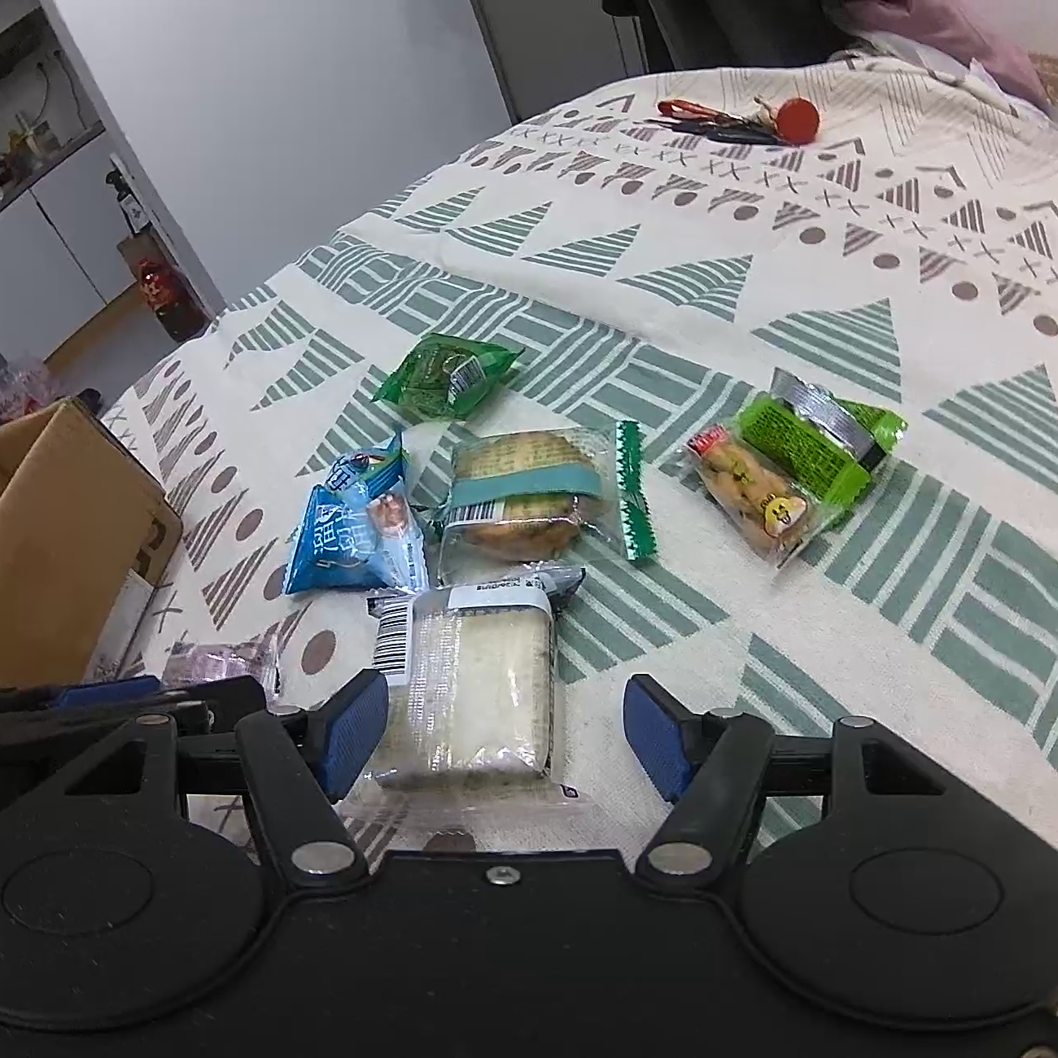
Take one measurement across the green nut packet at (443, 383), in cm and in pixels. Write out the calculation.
Actual size ≈ 3.9 cm
Edge pixels: (432, 418), (458, 337)
Size in pixels = √((458 - 432)² + (418 - 337)²) = 85 px
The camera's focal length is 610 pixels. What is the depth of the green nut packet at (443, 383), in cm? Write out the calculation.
Depth = focal length · actual size / size in pixels = 610 · 3.9 / 85 = 28.0 cm
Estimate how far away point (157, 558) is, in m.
0.28
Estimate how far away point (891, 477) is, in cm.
17.6
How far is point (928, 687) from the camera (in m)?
0.14
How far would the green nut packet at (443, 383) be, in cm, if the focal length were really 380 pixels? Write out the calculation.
Depth = focal length · actual size / size in pixels = 380 · 3.9 / 85 = 17.4 cm
